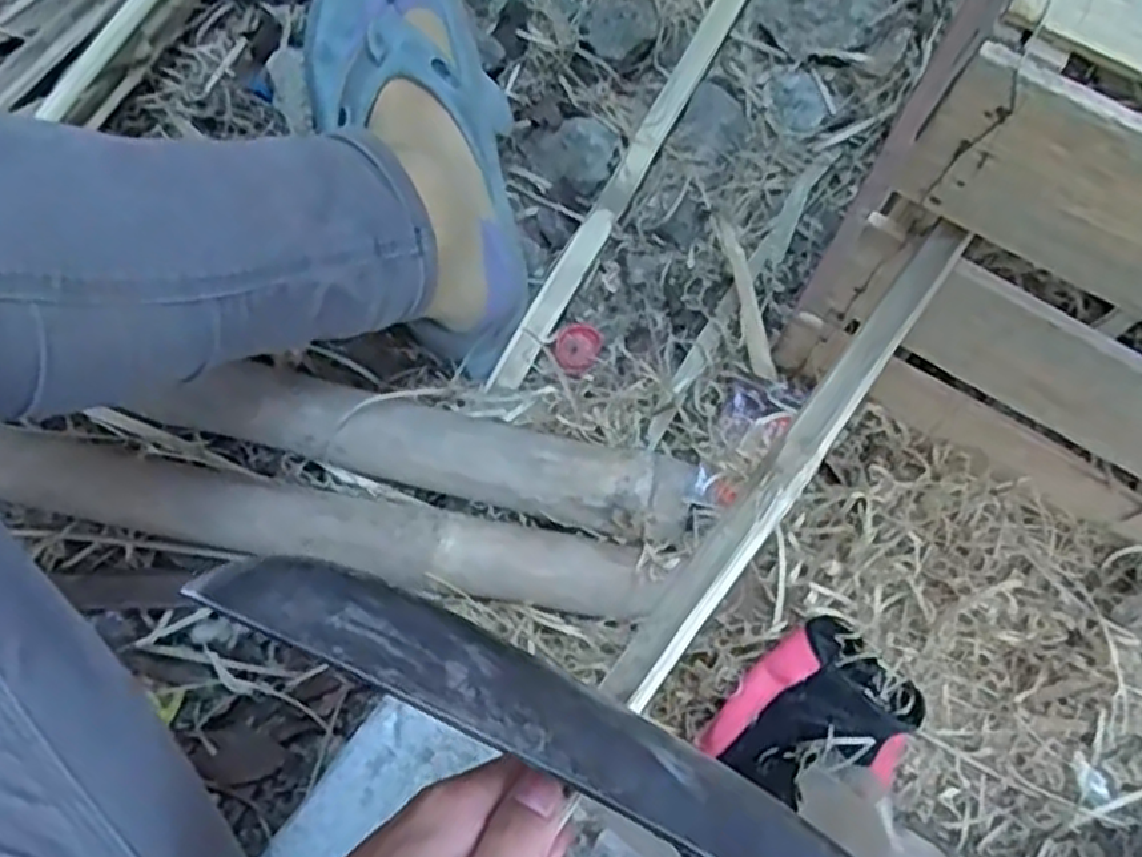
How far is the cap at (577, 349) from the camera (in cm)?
66.1
